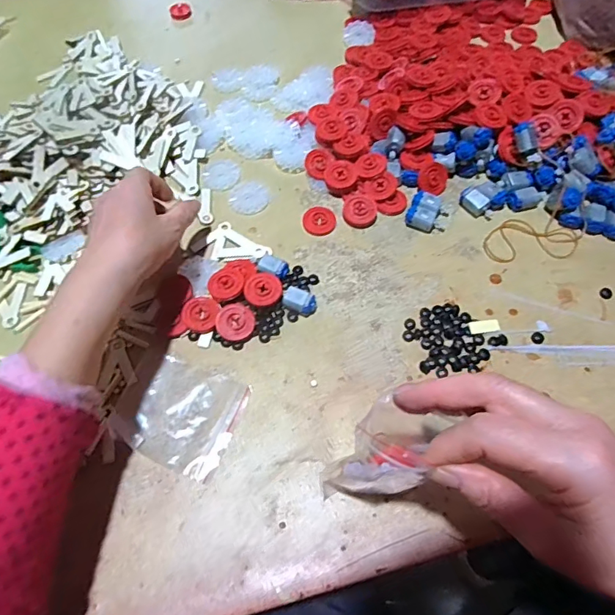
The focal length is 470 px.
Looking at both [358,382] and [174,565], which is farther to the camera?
[358,382]

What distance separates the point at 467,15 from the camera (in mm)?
598

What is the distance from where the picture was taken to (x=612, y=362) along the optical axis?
384 millimetres

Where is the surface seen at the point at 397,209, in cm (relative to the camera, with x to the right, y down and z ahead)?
(8.8, -9.7, 46.3)

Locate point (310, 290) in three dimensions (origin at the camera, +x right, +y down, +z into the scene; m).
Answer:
(0.003, -0.016, 0.421)

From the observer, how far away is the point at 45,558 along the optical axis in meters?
0.263

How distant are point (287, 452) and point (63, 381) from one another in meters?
0.166

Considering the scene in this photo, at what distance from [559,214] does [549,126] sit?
0.088 metres

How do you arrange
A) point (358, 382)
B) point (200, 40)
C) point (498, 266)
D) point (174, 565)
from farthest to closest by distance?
point (200, 40) > point (498, 266) > point (358, 382) > point (174, 565)

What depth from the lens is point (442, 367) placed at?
0.384 m

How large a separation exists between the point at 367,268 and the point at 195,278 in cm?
15.8

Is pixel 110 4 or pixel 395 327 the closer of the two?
pixel 395 327

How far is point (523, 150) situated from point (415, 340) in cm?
22.0

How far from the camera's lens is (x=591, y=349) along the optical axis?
1.284ft

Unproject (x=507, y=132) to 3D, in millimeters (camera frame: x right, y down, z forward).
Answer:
(194, -170, 455)

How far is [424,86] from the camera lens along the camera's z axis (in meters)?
0.496

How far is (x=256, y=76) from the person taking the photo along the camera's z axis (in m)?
0.551

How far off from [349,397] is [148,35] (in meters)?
0.541

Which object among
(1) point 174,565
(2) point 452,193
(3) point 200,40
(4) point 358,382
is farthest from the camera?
(3) point 200,40

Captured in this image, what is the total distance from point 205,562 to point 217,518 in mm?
28

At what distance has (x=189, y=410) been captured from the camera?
14.75 inches

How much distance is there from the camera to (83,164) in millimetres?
465

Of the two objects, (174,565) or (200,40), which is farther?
(200,40)
